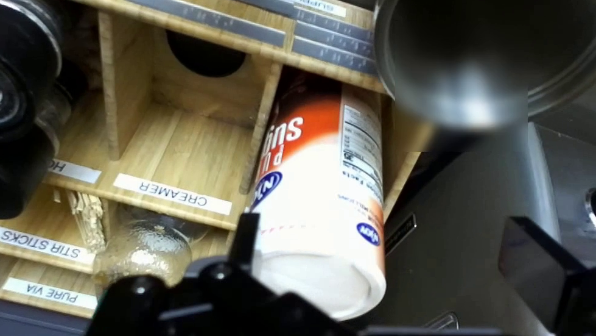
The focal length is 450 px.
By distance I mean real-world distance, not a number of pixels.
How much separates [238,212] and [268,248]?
0.418 feet

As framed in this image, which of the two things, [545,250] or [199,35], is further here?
[199,35]

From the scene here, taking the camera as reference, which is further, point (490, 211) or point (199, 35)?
point (490, 211)

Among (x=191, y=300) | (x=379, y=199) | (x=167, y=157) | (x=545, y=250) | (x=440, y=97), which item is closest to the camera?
(x=191, y=300)

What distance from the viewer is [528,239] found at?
0.141 metres

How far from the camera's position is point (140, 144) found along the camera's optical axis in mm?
346

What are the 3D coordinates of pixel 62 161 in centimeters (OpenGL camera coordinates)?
(-16.7, 0.4, -31.8)

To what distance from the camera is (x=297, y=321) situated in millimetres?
88

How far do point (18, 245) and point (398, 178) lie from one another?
294 millimetres

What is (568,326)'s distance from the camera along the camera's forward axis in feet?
0.291

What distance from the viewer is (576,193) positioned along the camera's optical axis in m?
0.285

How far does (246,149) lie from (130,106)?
9.6cm

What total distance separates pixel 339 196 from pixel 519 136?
16.4cm

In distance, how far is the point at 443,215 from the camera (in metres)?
0.342

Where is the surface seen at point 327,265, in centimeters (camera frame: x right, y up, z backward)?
(1.4, -4.6, -20.7)

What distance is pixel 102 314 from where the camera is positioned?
0.096m

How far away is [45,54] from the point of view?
0.742 feet

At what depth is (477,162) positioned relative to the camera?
32.8 centimetres

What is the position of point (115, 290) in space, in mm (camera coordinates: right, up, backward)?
(-43, -29, -104)

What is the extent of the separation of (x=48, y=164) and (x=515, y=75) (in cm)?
26.9

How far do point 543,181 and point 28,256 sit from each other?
376 mm

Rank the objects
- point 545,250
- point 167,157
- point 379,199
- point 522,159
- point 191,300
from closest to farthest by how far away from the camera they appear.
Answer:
point 191,300, point 545,250, point 379,199, point 522,159, point 167,157

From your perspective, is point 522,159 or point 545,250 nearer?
point 545,250
